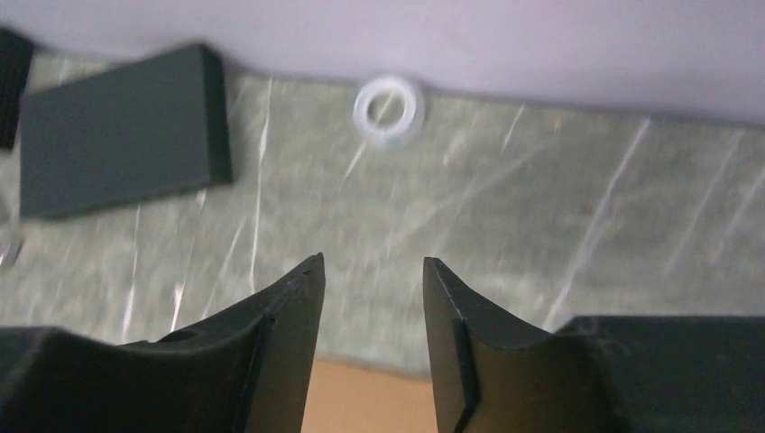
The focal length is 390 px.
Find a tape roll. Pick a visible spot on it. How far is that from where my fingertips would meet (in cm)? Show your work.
Where the fingertips would meet: pixel (374, 264), depth ≈ 14.9 cm
Tape roll: pixel (389, 86), depth ≈ 25.5 cm
Forward = object depth - fingertip depth = 25.5 - 14.9 = 10.6 cm
Right of the fingertips ≈ 0.6 cm
Down from the fingertips ≈ -10.3 cm
Distance = √(forward² + right² + down²) = √(10.6² + 0.6² + (-10.3)²) = 14.8 cm
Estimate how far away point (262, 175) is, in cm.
27.0
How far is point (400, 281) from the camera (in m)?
0.241
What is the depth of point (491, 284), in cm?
22.9
